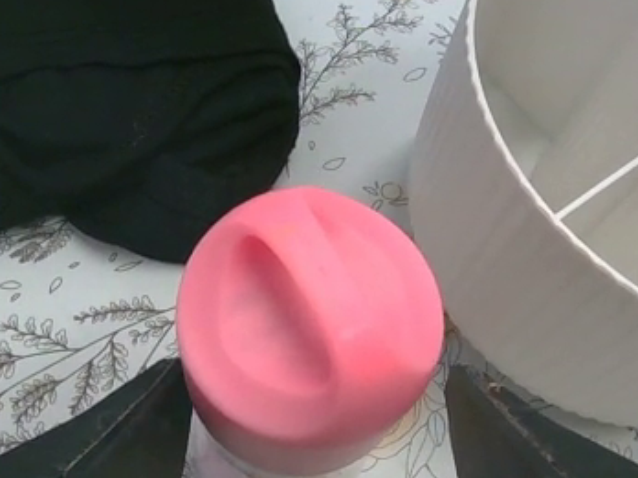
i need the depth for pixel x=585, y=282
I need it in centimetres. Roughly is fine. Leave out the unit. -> 16
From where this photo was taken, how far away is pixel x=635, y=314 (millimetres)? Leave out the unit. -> 152
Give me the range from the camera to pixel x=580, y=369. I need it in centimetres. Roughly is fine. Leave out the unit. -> 18
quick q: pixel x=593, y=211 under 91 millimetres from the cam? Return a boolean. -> false
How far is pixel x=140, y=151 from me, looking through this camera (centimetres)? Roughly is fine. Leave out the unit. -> 24
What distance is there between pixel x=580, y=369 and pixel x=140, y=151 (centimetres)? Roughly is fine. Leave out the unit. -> 15
